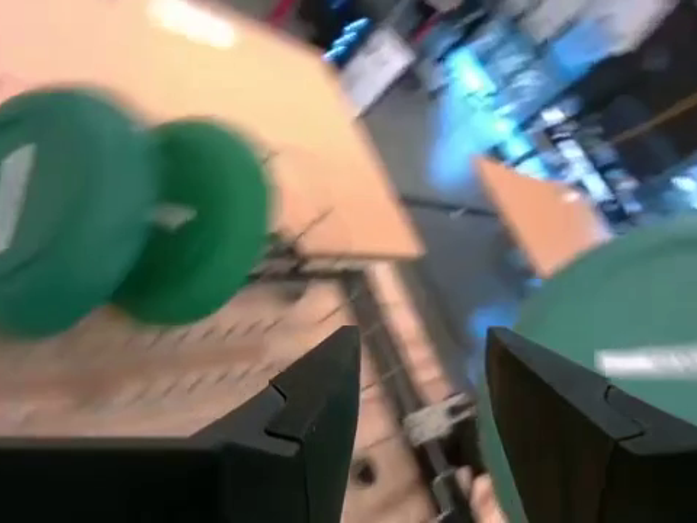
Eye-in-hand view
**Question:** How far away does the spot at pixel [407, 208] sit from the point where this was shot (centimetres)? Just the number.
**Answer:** 289

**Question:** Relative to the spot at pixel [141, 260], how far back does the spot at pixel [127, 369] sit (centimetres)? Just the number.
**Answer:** 8

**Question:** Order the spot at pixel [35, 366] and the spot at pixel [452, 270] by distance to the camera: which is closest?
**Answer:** spot at pixel [35, 366]

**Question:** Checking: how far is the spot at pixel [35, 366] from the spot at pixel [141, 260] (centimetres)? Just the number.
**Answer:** 16

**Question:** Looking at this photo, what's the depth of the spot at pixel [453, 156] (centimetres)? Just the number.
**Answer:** 388

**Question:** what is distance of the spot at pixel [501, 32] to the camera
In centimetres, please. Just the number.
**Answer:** 433

